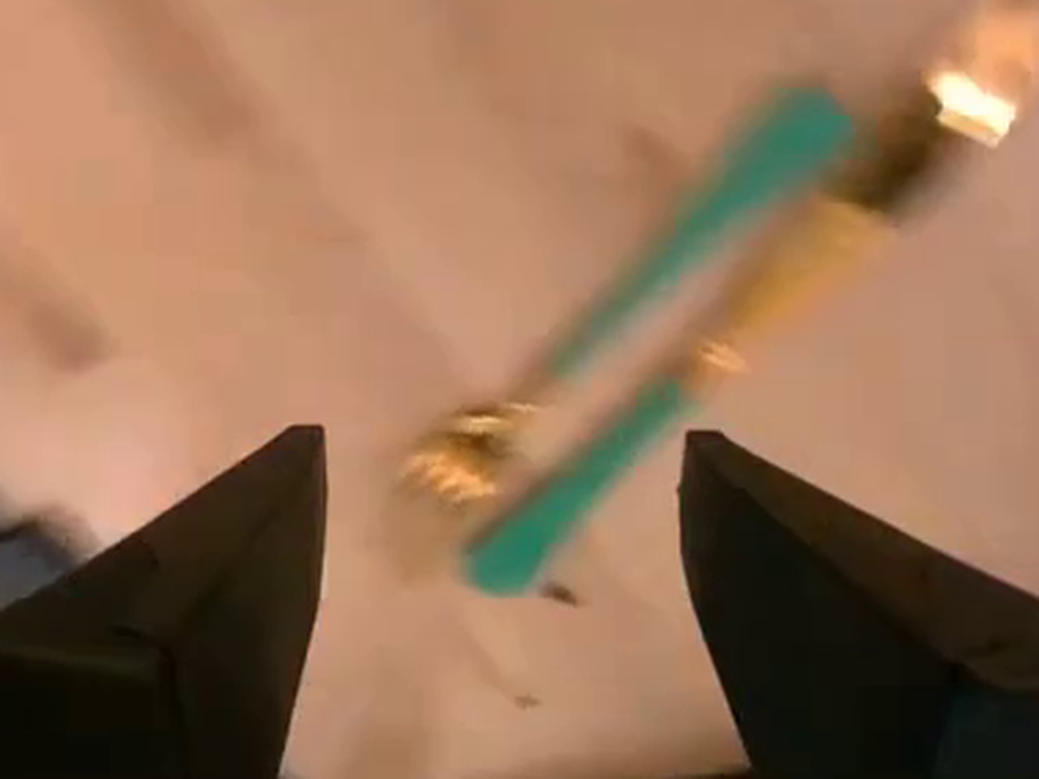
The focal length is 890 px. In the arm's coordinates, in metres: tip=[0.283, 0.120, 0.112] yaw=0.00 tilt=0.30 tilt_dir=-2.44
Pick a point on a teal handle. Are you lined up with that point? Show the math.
Teal handle: pixel (790, 141)
Where the gripper would land: (585, 123)
Offset right in the picture ≈ 0.047 m
Offset up in the picture ≈ -0.001 m
Picture right, in the arm's axes = (cos(yaw), sin(yaw)) = (cos(0.00), sin(0.00)) = (1.000, 0.000)
Picture up, in the arm's axes = (-sin(yaw), cos(yaw)) = (0.000, 1.000)
Move = offset right * picture right + offset up * picture up = 0.047 * (1.000, 0.000) + (-0.001) * (0.000, 1.000) = (0.047, -0.001) m
Target = tip + move = (0.283, 0.120) + (0.047, -0.001) = (0.330, 0.119) m
Length of the move = sqrt(0.047^2 + (-0.001)^2) = 0.047 m
Lined up (within 0.02 m)? 0.047 >= 0.02, so no
